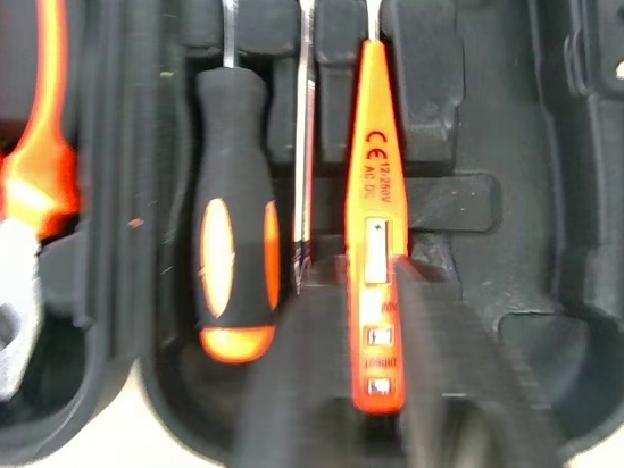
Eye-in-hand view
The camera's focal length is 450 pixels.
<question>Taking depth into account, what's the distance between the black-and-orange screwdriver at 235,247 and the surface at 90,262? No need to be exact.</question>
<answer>39 mm</answer>
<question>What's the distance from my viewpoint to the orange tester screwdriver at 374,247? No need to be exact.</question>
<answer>111 mm</answer>
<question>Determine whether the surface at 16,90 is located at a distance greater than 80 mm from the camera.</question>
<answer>yes</answer>
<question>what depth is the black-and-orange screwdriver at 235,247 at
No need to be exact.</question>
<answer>122 mm</answer>
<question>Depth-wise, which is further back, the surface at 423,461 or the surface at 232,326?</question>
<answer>the surface at 232,326</answer>
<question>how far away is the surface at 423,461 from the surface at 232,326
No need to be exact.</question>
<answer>66 mm</answer>
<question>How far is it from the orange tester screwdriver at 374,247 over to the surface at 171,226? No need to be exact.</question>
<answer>58 mm</answer>
